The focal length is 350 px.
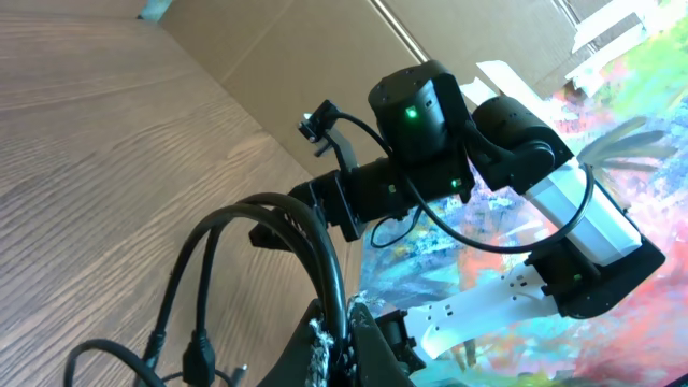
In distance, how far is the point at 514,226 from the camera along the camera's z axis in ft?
3.461

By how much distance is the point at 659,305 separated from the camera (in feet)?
3.699

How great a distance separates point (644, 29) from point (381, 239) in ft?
2.758

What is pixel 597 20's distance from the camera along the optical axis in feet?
2.626

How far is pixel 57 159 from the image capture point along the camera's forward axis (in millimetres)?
443

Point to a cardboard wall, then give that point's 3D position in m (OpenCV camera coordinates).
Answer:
(291, 44), at (-0.134, -0.377, 0.878)

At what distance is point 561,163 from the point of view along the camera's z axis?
12.20 inches

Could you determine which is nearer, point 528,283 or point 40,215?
point 40,215

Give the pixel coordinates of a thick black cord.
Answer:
[313,230]

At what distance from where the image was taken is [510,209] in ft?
3.405

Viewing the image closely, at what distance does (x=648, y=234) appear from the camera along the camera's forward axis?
3.372 ft

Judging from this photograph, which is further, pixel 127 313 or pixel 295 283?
pixel 295 283

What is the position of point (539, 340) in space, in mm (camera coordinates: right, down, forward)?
(691, 520, 1233)

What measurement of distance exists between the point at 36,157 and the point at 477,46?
0.876m

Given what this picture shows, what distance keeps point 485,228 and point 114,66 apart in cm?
102.0

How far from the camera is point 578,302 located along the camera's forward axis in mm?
415

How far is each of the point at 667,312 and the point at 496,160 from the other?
1.322 metres

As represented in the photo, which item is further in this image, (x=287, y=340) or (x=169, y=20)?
(x=169, y=20)

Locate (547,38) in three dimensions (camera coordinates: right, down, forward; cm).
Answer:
(48.2, -37.1, 82.4)
